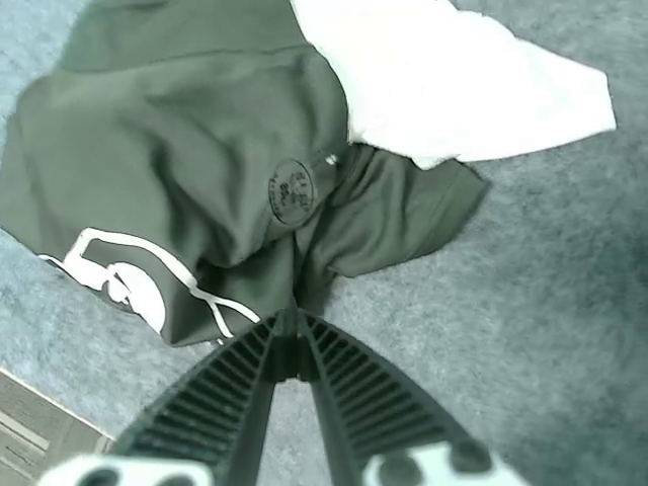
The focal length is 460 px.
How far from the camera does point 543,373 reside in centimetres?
24.1

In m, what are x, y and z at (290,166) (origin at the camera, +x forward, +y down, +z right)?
(0.216, -0.036, -0.015)

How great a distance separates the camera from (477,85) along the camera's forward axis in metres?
0.234

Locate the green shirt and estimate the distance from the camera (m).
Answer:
(191,171), 0.215 m

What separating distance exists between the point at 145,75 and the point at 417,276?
17.4 centimetres

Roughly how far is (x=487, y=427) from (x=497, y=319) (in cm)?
5.8

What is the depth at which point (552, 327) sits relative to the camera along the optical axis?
0.793 feet

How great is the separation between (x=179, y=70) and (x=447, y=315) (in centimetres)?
18.6

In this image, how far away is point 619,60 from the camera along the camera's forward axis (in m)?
0.244

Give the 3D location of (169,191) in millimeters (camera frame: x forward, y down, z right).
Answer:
(212, -24, -71)

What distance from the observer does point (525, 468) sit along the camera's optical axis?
0.240 metres

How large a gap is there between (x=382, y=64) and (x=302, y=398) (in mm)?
191

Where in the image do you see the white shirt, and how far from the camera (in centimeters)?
(446, 82), 23.5 centimeters

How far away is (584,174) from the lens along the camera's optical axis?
0.244m

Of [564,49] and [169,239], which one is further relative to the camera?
[564,49]

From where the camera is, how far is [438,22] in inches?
9.40

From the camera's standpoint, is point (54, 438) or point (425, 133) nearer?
point (425, 133)

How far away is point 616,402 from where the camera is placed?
233 millimetres

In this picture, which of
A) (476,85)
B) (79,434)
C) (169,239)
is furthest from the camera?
(79,434)
